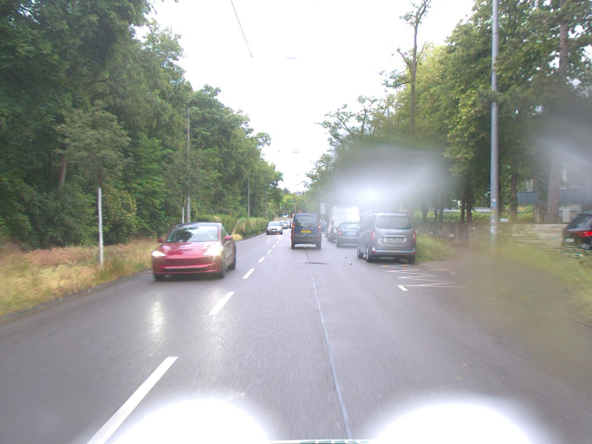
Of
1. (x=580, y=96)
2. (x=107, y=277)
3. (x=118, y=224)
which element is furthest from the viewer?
(x=118, y=224)

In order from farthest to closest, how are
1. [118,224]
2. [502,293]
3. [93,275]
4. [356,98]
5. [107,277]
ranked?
[356,98] > [118,224] > [107,277] > [93,275] > [502,293]

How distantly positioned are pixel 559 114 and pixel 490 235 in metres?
7.95

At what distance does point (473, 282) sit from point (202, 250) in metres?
7.14

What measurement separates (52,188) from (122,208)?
4.53 m

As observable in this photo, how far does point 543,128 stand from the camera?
24986mm

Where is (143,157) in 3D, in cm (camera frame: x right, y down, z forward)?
(-1118, -449, 4427)

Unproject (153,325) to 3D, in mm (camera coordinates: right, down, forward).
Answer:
(-2086, 1440, 8829)

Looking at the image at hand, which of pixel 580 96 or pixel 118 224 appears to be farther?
pixel 118 224

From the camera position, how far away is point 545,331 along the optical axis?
330 inches

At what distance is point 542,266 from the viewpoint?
12723 mm

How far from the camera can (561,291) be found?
11.2 meters

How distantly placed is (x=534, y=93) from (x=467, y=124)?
13.5ft

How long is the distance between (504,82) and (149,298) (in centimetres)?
1966

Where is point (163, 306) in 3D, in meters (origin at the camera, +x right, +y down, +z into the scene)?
(-2.33, 1.42, 10.61)

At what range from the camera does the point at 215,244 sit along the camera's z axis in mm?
16275

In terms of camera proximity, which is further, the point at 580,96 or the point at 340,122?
the point at 340,122

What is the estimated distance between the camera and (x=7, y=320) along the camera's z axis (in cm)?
963

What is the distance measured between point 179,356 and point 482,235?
23.6m

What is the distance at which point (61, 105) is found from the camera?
22.6 meters

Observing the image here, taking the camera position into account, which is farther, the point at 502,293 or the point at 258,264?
the point at 258,264

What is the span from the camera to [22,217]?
79.5ft

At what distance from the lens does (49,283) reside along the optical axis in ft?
40.6
